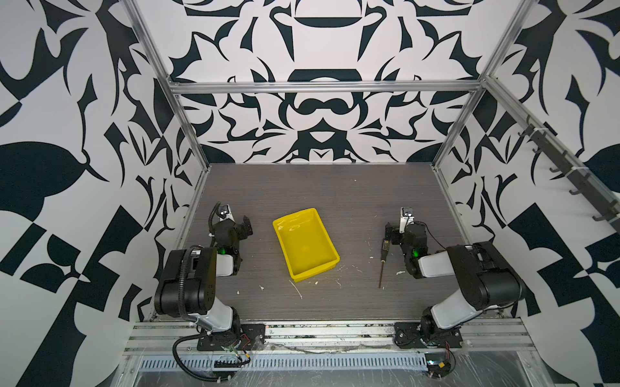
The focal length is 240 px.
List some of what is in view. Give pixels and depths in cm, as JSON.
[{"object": "yellow plastic bin", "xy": [307, 249], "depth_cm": 95.5}, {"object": "aluminium base rail", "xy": [139, 337], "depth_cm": 76.7}, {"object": "aluminium frame crossbar", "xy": [170, 87], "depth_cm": 93.5}]
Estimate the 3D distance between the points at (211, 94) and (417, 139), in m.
0.94
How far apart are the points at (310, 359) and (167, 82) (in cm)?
107.1
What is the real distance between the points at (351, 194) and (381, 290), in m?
0.44
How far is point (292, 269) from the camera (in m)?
0.82
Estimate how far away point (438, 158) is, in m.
1.23
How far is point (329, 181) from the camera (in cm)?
122.9
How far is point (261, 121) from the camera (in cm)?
109.1
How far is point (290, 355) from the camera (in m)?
0.72
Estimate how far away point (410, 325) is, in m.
0.77
